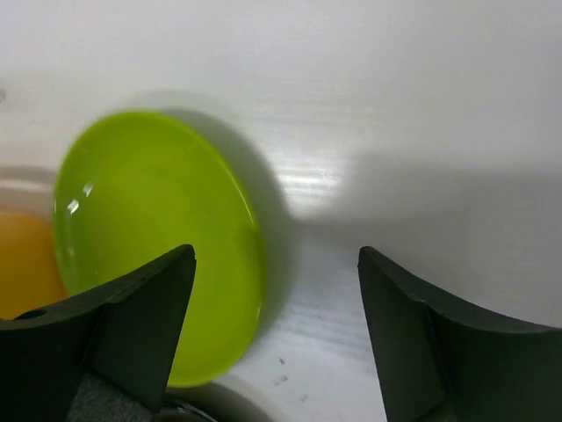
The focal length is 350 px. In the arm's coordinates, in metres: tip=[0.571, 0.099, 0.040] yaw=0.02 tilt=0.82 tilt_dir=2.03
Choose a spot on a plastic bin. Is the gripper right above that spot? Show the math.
Plastic bin: at (18, 255)
Spot straight below the gripper: (291, 244)
Gap right in the image ≈ -0.163 m
Gap up in the image ≈ -0.017 m
Image right, in the arm's axes = (cos(yaw), sin(yaw)) = (cos(0.02), sin(0.02)) = (1.000, 0.020)
Image up, in the arm's axes = (-sin(yaw), cos(yaw)) = (-0.020, 1.000)
Move = gap right × image right + gap up × image up = -0.163 × (1.000, 0.020) + (-0.017) × (-0.020, 1.000) = (-0.163, -0.020) m
New position = tip + move = (0.571, 0.099) + (-0.163, -0.020) = (0.408, 0.079) m
Distance to move = √((-0.163)² + (-0.020)²) = 0.164 m
Lined up (within 0.02 m)? 0.164 ≥ 0.02, so no
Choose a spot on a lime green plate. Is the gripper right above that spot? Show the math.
Lime green plate: at (149, 237)
Spot straight below the gripper: (291, 244)
Gap right in the image ≈ -0.088 m
Gap up in the image ≈ -0.004 m
Image right, in the arm's axes = (cos(yaw), sin(yaw)) = (cos(0.02), sin(0.02)) = (1.000, 0.020)
Image up, in the arm's axes = (-sin(yaw), cos(yaw)) = (-0.020, 1.000)
Move = gap right × image right + gap up × image up = -0.088 × (1.000, 0.020) + (-0.004) × (-0.020, 1.000) = (-0.088, -0.006) m
New position = tip + move = (0.571, 0.099) + (-0.088, -0.006) = (0.483, 0.093) m
Distance to move = √((-0.088)² + (-0.006)²) = 0.088 m
Lined up (within 0.02 m)? 0.088 ≥ 0.02, so no
